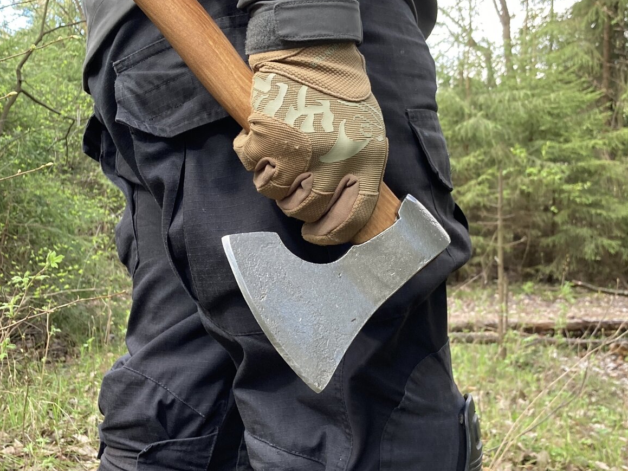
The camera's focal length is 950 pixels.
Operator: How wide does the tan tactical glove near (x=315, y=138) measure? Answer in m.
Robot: 0.114
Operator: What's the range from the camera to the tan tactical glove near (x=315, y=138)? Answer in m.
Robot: 0.724
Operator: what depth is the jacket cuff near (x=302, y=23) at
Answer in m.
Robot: 0.724
